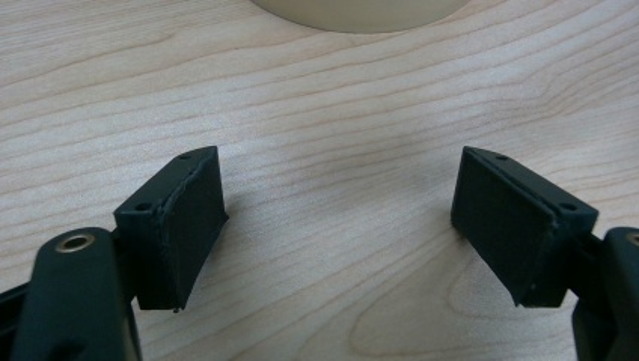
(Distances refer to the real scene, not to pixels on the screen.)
What distance separates pixel 181,294 from pixel 51,33? No need to be exact.
13 cm
Which is closer: pixel 275,307, pixel 53,69?
pixel 275,307
what depth is pixel 181,294 at
No need to be exact.
7 cm
Does the camera see pixel 333,238 from a shorter distance than pixel 168,220? (Y/N)
N
